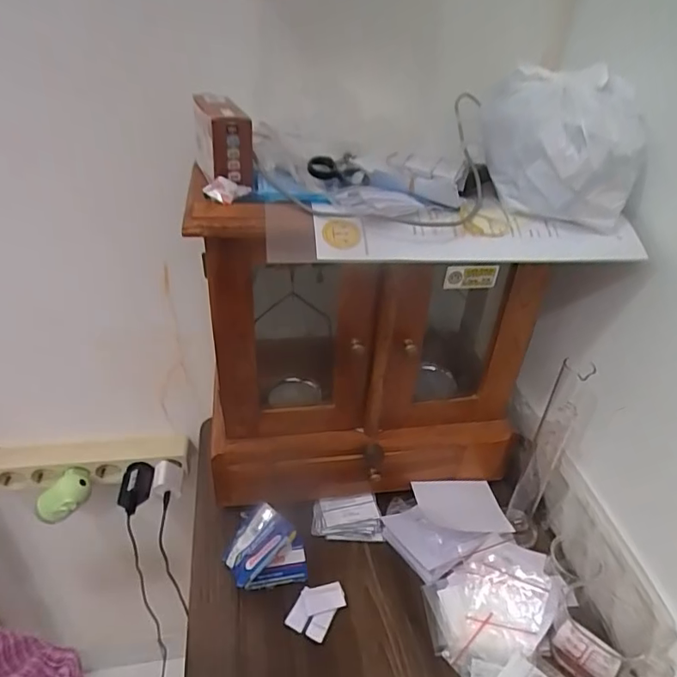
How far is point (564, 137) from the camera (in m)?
0.405
